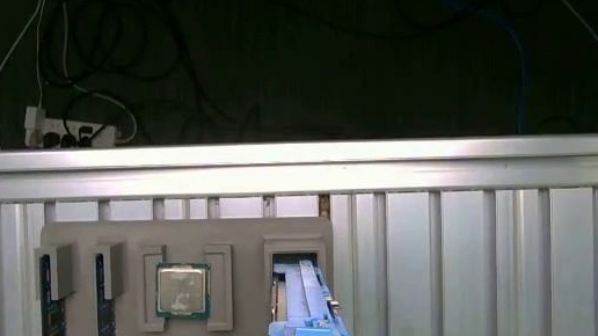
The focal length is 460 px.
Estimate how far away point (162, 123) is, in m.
1.16
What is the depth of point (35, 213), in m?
0.33
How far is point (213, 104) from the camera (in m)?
1.16
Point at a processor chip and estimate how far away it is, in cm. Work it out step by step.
Pixel: (181, 283)
Edges: (181, 318), (183, 264)
Size in the image = sqrt((183 - 181)^2 + (318 - 264)^2) = 54 px
Physical size: about 3.7 cm
Distance from the camera = focal length * physical size / size in the image = 460 * 3.7 / 54 = 31.5 cm
